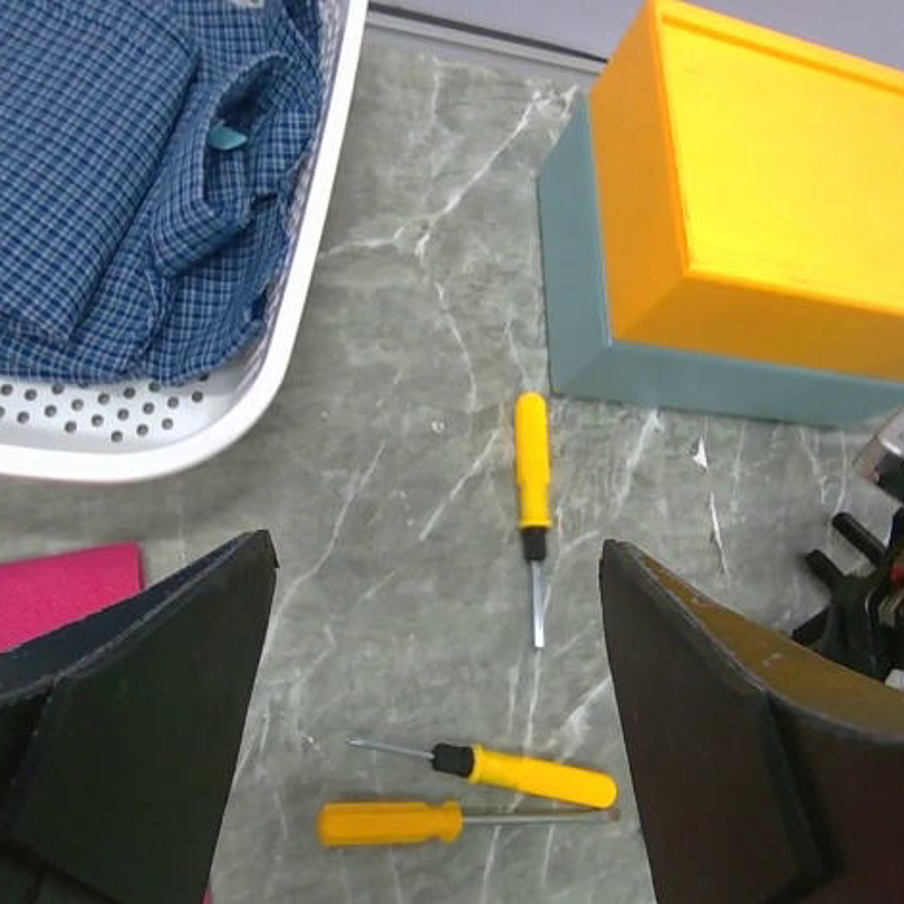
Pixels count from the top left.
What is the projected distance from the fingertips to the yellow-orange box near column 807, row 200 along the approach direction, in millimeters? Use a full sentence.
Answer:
Measured along the approach axis, the fingertips are short of the yellow-orange box near column 807, row 200 by 257mm.
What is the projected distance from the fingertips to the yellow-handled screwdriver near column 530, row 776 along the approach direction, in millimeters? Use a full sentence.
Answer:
Measured along the approach axis, the fingertips are short of the yellow-handled screwdriver near column 530, row 776 by 37mm.
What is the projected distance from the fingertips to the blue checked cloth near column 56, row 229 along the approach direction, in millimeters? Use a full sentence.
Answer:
Measured along the approach axis, the fingertips are short of the blue checked cloth near column 56, row 229 by 215mm.
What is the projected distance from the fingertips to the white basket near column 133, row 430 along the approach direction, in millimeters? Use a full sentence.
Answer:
Measured along the approach axis, the fingertips are short of the white basket near column 133, row 430 by 166mm.
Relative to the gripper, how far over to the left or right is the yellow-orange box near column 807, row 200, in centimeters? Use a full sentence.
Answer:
The side-to-side move that centers the gripper on the yellow-orange box near column 807, row 200 is 17.2cm right.
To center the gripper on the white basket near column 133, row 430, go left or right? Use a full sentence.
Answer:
The white basket near column 133, row 430 lies to the gripper's left.
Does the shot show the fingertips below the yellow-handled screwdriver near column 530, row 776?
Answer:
No.
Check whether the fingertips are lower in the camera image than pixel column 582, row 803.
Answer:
No.
